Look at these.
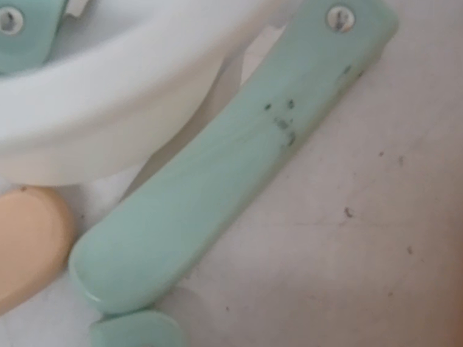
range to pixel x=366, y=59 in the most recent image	11.3 centimetres
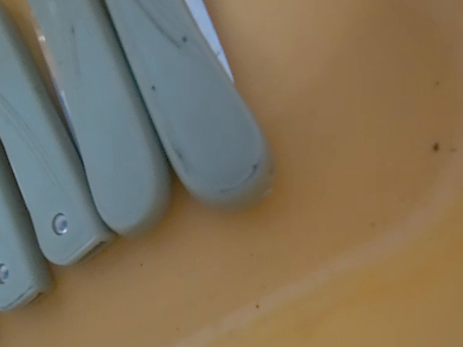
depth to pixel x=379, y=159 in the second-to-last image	11.1 centimetres
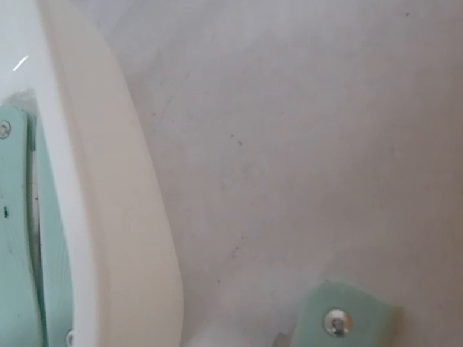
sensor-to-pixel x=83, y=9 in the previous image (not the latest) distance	11.6 centimetres
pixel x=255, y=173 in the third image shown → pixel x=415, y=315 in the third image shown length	5.5 centimetres
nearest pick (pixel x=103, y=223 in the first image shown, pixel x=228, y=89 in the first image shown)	pixel x=103, y=223 in the first image shown
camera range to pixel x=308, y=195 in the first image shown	10.6 centimetres
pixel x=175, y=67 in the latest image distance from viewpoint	14.5 centimetres
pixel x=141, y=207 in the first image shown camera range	9.1 centimetres
